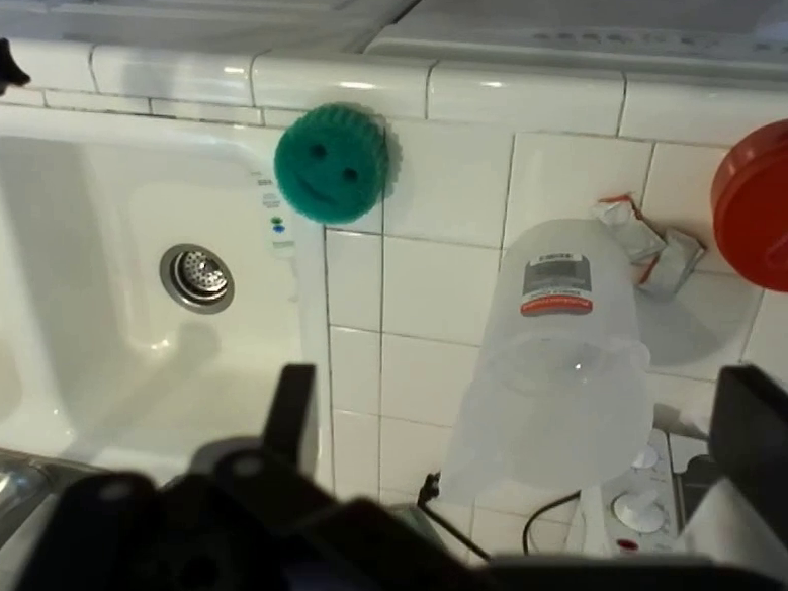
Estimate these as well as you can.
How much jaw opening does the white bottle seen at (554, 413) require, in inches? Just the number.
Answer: 4.6
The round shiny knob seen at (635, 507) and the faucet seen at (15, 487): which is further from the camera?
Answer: faucet
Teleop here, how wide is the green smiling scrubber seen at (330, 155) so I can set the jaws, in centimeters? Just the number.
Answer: 9.8
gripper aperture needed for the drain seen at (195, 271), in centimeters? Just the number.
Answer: 11.4
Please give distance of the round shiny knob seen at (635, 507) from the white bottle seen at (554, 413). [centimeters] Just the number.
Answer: 10.8
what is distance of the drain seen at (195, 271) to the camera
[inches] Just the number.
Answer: 41.3
